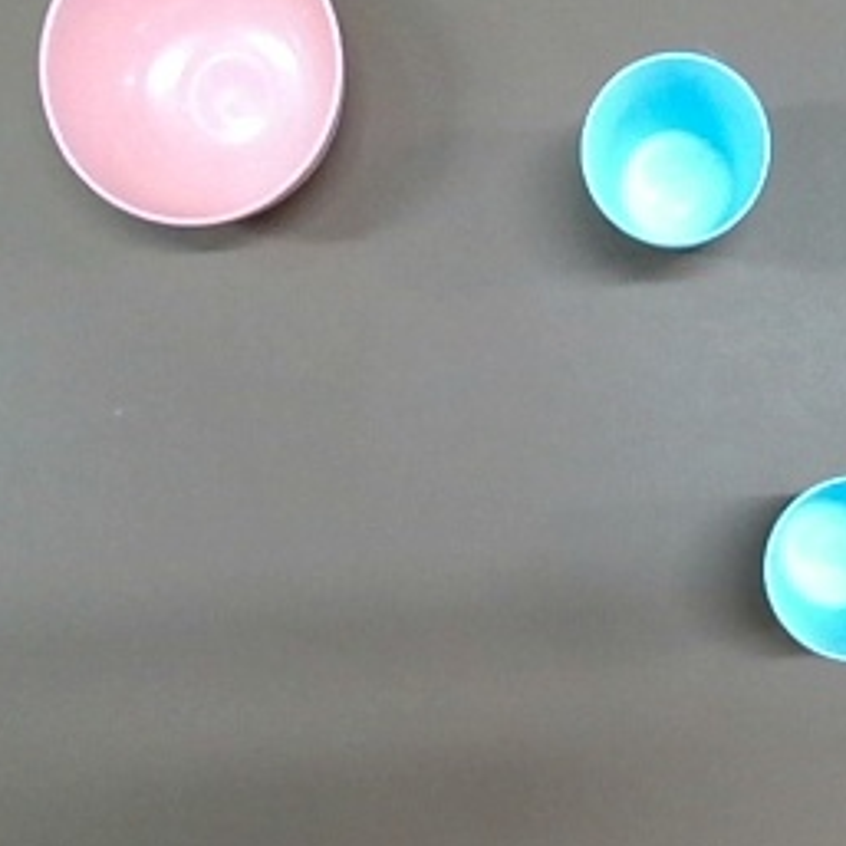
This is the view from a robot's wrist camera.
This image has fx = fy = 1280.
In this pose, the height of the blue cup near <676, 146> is 0.054 metres.
